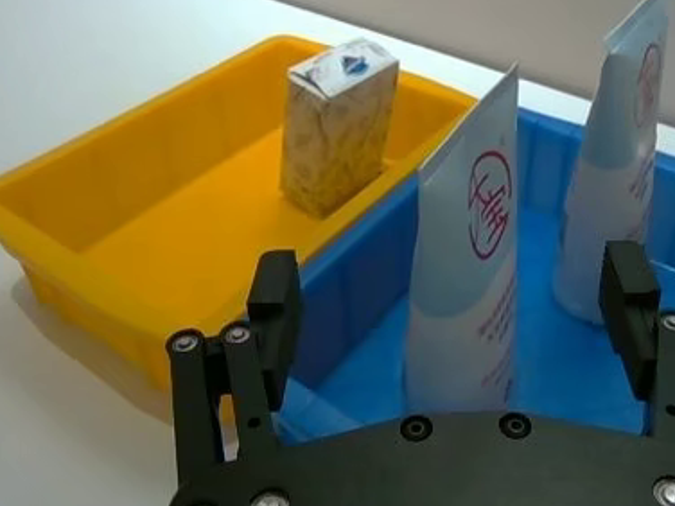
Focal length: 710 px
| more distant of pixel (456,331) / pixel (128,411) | pixel (128,411) |
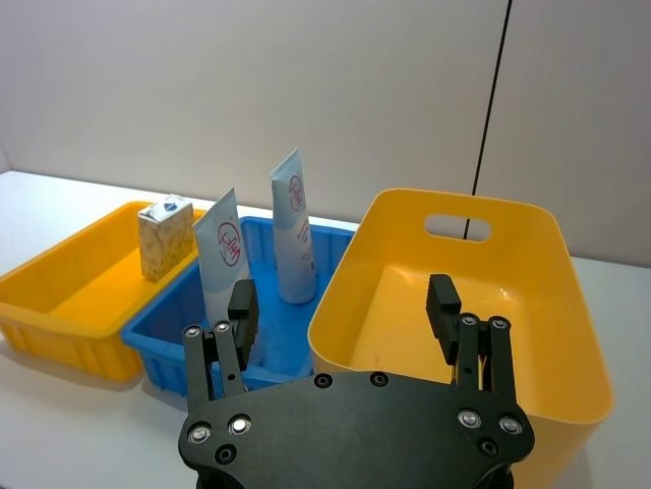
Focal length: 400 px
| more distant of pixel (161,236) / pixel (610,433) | pixel (161,236) |
